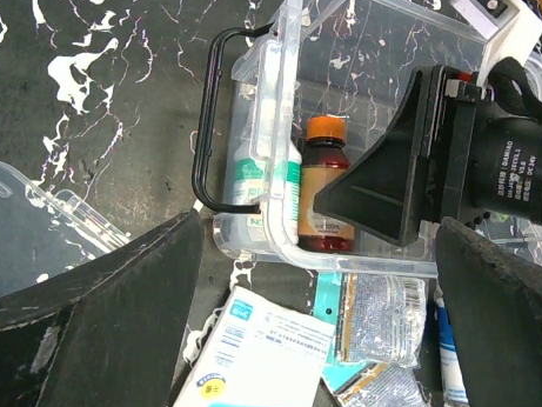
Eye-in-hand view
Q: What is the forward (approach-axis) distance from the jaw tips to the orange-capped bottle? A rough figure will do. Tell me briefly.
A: 0.14 m along the approach axis.
